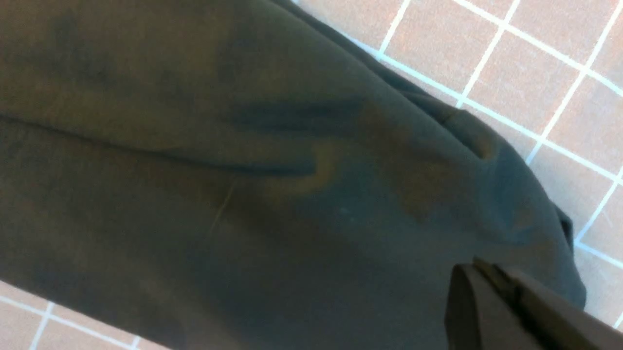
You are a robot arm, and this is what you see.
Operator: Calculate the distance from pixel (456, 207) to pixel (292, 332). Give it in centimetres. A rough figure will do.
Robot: 11
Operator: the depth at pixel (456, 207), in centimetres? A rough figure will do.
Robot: 23
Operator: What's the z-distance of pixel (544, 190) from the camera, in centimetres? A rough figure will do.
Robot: 23
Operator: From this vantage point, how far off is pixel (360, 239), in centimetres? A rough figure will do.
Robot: 23
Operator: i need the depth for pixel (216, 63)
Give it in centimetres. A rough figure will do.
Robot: 21
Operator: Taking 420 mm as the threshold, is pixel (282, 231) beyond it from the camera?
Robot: no
